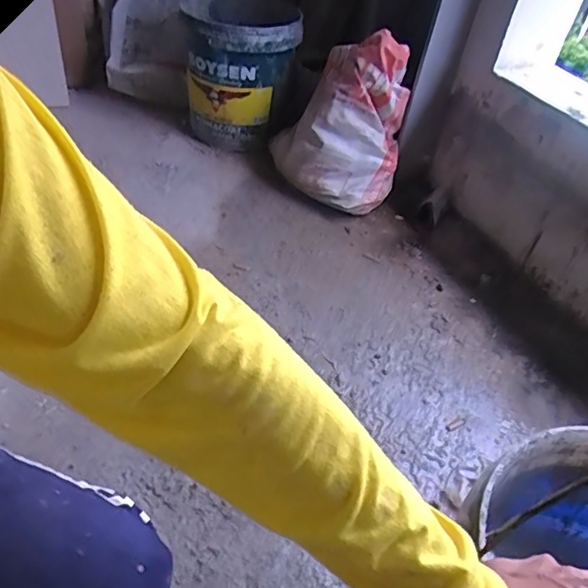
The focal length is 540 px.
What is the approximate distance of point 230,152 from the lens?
139.3 cm

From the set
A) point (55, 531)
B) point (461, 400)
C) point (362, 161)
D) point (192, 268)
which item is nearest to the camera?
point (192, 268)

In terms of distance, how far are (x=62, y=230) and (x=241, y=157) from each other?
1.198 metres

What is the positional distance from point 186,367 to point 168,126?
122.5 centimetres

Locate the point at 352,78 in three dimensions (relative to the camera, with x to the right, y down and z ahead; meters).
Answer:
(0.119, -0.443, 1.108)

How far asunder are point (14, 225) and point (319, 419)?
0.186 m

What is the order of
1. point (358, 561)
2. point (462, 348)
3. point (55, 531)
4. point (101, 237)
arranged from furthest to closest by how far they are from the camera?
point (462, 348) → point (55, 531) → point (358, 561) → point (101, 237)

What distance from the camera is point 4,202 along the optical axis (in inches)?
8.93

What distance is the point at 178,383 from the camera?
11.80 inches

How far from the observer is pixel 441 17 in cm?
100.0

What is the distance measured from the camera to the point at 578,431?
19.76 inches

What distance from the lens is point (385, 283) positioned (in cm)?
111.6

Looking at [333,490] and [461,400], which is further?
[461,400]

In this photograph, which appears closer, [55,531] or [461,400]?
[55,531]

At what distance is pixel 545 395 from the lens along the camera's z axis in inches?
37.97

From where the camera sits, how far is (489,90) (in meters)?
1.047

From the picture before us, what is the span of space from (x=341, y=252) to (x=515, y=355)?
0.400 meters

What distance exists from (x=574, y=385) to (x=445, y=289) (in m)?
0.339

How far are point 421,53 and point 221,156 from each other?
55.5 cm

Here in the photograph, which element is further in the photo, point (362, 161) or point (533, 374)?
point (362, 161)

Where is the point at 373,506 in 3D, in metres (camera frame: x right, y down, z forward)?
(0.047, 0.126, 0.319)

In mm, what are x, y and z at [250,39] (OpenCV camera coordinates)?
(-95, -554, 1174)

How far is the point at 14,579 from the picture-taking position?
424 mm
